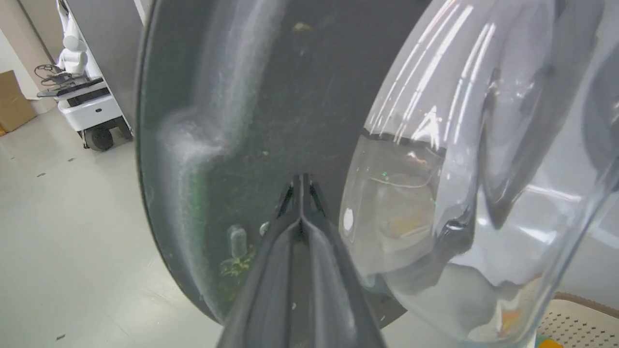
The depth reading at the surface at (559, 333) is 0.380 meters.
